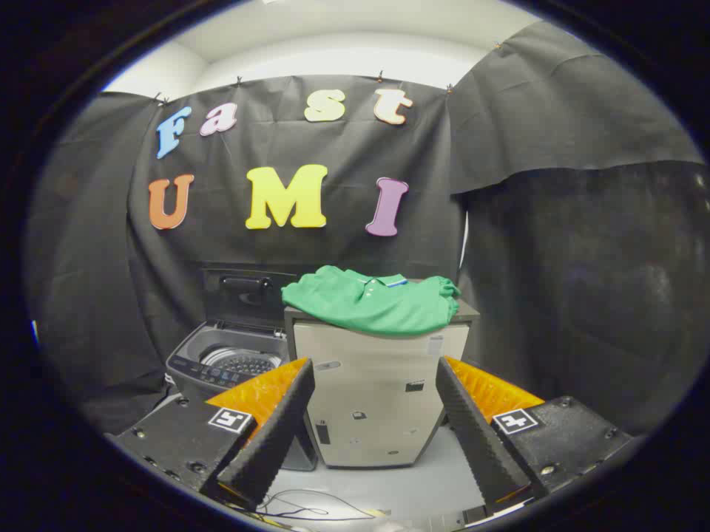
### Is it the spot at pixel x=475, y=238 or the spot at pixel x=377, y=304 that's closer to the camera?
The spot at pixel x=377, y=304, by the look of it.

### Give the depth of the spot at pixel x=481, y=160 relative to the camera. [inches]
The camera is 26.4 inches from the spot at pixel x=481, y=160.

### So how far away from us is the spot at pixel x=218, y=314 in this picture? [inches]
I'd estimate 29.0 inches.

### How far does the spot at pixel x=474, y=246 lie from the point of view of this shot? [inches]
34.9 inches.

### Estimate the distance between the camera and the spot at pixel x=484, y=304. [inches]
The spot at pixel x=484, y=304 sits about 32.3 inches away.

### How far does the spot at pixel x=217, y=305 lie from the point of view of this shot? [inches]
The camera is 28.8 inches from the spot at pixel x=217, y=305.

